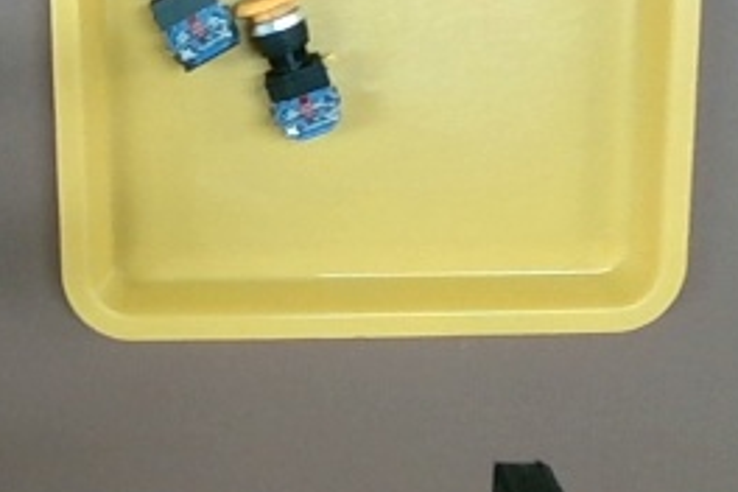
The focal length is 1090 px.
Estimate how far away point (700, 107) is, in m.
0.584
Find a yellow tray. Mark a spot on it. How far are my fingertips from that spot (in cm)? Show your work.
Where the fingertips would meet: pixel (175, 485), depth ≈ 16.4 cm
Yellow tray: pixel (633, 88), depth ≈ 58.1 cm
Ahead = object depth - fingertip depth = 58.1 - 16.4 = 41.7 cm
Right of the fingertips ≈ 21.8 cm
Down from the fingertips ≈ -6.1 cm
Distance = √(ahead² + right² + down²) = √(41.7² + 21.8² + (-6.1)²) = 47.4 cm
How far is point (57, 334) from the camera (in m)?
0.604
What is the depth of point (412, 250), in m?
0.598
